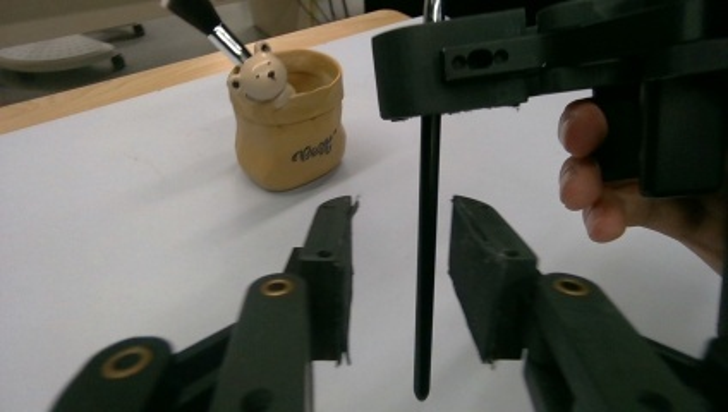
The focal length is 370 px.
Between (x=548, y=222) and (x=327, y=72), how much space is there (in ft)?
0.646

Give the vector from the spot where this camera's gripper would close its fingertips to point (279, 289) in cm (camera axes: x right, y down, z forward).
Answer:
(-2.7, 0.9, -3.9)

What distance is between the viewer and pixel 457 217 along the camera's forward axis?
3.80 inches

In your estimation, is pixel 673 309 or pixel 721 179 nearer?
pixel 721 179

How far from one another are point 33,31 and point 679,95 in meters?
1.530

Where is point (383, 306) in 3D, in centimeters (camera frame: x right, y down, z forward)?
(1.1, 6.0, 22.1)

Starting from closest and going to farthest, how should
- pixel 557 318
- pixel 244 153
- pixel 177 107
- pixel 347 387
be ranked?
pixel 557 318, pixel 347 387, pixel 244 153, pixel 177 107

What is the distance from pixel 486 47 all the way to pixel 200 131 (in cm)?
31.2

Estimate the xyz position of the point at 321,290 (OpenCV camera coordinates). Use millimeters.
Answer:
(-9, 18, 78)

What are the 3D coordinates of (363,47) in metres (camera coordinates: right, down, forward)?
(-0.002, -0.198, 0.463)

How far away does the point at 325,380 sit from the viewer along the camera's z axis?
0.191m

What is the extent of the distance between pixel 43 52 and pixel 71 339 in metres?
1.819

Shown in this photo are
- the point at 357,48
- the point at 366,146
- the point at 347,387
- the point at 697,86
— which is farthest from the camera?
the point at 357,48

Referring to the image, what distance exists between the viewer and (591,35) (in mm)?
79

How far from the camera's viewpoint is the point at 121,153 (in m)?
0.309

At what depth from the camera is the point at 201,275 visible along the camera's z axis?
0.232 metres

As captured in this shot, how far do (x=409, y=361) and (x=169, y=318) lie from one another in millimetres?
138

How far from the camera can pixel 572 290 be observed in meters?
0.069

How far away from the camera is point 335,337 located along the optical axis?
0.267ft

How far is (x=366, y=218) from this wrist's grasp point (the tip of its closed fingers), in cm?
15.5

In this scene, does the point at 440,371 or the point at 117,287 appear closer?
the point at 440,371

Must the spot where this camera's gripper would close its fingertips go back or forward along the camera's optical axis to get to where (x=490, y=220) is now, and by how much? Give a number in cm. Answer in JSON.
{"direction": "back", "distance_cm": 2.5}

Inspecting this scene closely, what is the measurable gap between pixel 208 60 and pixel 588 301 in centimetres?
50.6

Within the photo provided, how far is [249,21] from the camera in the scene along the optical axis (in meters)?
2.038

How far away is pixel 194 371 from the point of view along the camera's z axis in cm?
6.6

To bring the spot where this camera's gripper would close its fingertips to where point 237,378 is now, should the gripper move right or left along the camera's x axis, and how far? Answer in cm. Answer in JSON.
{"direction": "left", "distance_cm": 2.7}

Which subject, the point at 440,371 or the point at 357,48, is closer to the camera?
the point at 440,371
